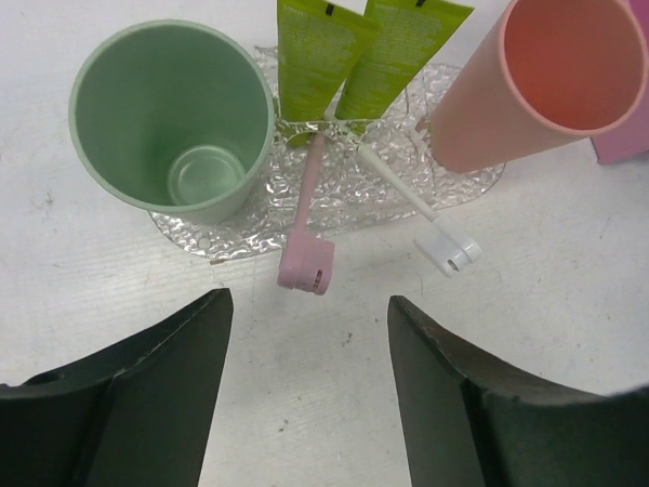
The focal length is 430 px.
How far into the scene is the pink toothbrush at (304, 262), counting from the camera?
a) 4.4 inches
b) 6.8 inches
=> b) 6.8 inches
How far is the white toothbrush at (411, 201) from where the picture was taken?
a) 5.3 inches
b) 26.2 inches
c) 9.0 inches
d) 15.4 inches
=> c) 9.0 inches
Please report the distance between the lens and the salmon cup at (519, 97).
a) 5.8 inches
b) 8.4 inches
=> b) 8.4 inches
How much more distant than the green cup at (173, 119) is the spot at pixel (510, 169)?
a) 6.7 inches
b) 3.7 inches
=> b) 3.7 inches
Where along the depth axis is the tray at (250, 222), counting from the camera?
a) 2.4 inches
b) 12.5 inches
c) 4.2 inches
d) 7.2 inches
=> b) 12.5 inches
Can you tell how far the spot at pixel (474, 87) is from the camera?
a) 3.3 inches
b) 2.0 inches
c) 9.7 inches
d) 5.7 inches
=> c) 9.7 inches
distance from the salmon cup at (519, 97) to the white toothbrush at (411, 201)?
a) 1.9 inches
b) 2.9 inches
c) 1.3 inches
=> b) 2.9 inches
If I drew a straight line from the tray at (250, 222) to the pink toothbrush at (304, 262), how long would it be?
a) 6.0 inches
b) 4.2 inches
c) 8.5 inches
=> a) 6.0 inches
